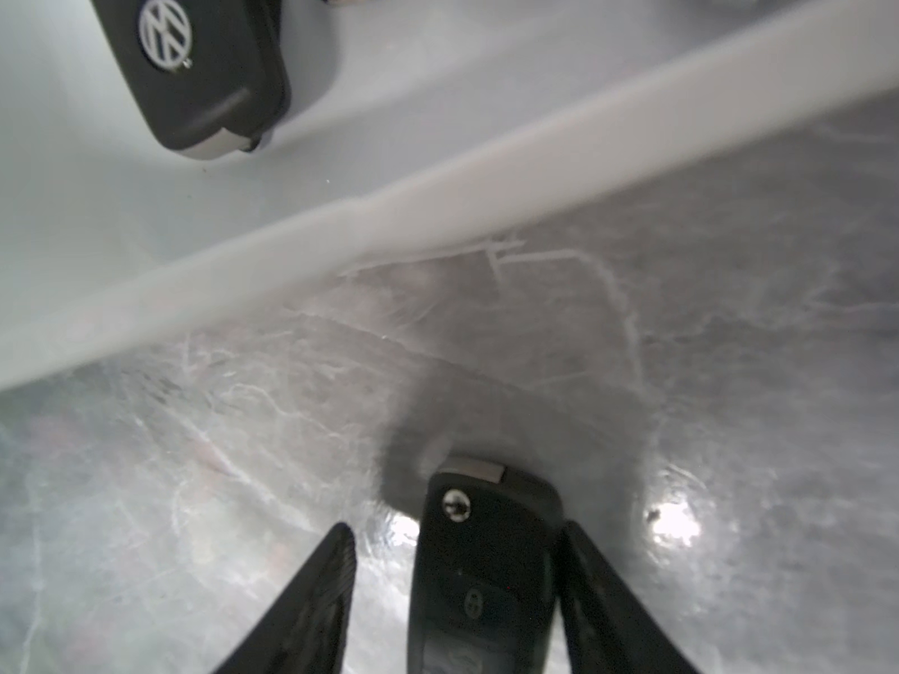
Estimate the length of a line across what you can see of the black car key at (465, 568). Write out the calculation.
Physical size ≈ 2.9 cm
Edges: (415, 563), (554, 578)
Size in pixels = √((554 − 415)² + (578 − 563)²) = 140 px
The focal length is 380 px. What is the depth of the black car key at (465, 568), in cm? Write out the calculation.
Distance from the camera = focal length × physical size ÷ size in pixels = 380 × 2.9 ÷ 140 = 7.9 cm
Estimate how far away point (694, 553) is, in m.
0.087
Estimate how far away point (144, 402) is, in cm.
12.3
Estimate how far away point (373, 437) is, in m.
0.104
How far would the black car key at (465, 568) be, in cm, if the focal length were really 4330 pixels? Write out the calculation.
Distance from the camera = focal length × physical size ÷ size in pixels = 4330 × 2.9 ÷ 140 = 89.7 cm
